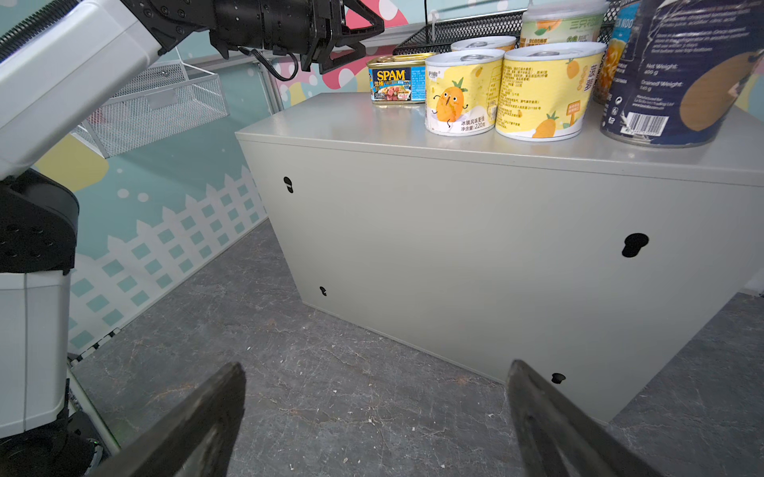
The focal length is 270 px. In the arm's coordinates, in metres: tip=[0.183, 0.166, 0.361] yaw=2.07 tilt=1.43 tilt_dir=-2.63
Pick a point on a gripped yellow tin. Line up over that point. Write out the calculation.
Gripped yellow tin: pixel (550, 73)
Spot straight below the gripper: below the picture
Gap right in the picture ~ 0.149 m
Gap up in the picture ~ 0.189 m
Picture right, in the arm's axes = (cos(yaw), sin(yaw)) = (cos(2.07), sin(2.07)) = (-0.479, 0.878)
Picture up, in the arm's axes = (-sin(yaw), cos(yaw)) = (-0.878, -0.479)
Move = gap right * picture right + gap up * picture up = 0.149 * (-0.479, 0.878) + 0.189 * (-0.878, -0.479) = (-0.237, 0.040) m
Goal = tip + move = (0.183, 0.166) + (-0.237, 0.040) = (-0.054, 0.206) m
Distance to move = sqrt((-0.237)**2 + 0.040**2) = 0.240 m
Lined up before moving (within 0.02 m)? 0.240 >= 0.02, so no
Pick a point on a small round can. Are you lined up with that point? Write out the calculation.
Small round can: pixel (462, 73)
Spot straight below the gripper: below the picture
Gap right in the picture ~ 0.089 m
Gap up in the picture ~ 0.225 m
Picture right, in the arm's axes = (cos(yaw), sin(yaw)) = (cos(2.07), sin(2.07)) = (-0.479, 0.878)
Picture up, in the arm's axes = (-sin(yaw), cos(yaw)) = (-0.878, -0.479)
Move = gap right * picture right + gap up * picture up = 0.089 * (-0.479, 0.878) + 0.225 * (-0.878, -0.479) = (-0.240, -0.030) m
Goal = tip + move = (0.183, 0.166) + (-0.240, -0.030) = (-0.057, 0.136) m
Distance to move = sqrt((-0.240)**2 + (-0.030)**2) = 0.242 m
Lined up (within 0.02 m)? 0.242 >= 0.02, so no
